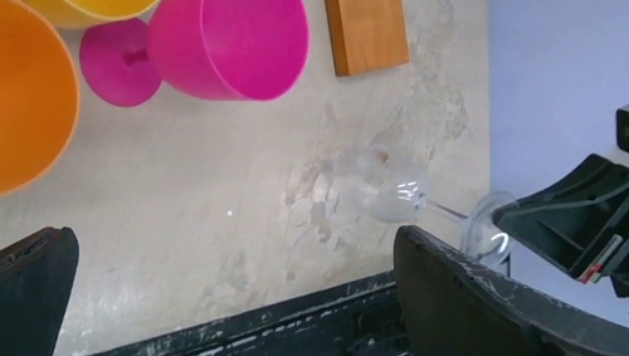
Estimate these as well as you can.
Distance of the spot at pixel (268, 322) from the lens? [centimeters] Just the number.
54.6
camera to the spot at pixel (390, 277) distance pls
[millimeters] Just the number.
701
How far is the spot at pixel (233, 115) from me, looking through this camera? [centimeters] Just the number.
50.2
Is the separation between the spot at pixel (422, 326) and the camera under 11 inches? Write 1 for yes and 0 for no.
1
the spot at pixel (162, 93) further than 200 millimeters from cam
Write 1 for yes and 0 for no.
1
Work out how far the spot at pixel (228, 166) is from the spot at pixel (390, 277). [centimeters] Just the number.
29.7
